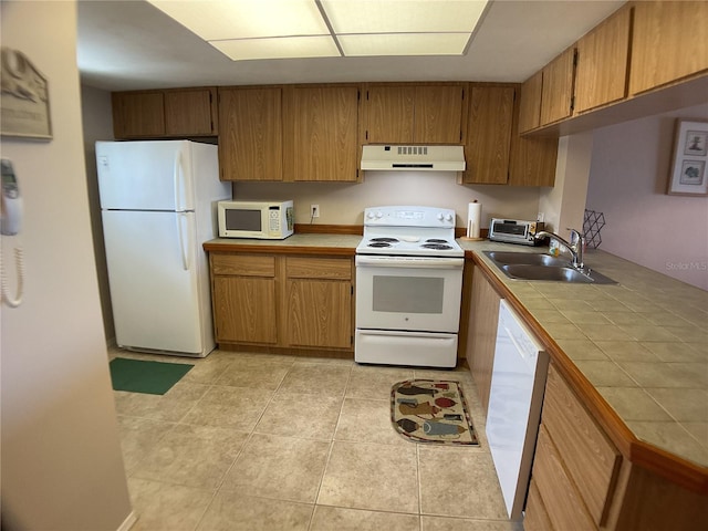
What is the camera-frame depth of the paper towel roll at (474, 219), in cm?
312.1
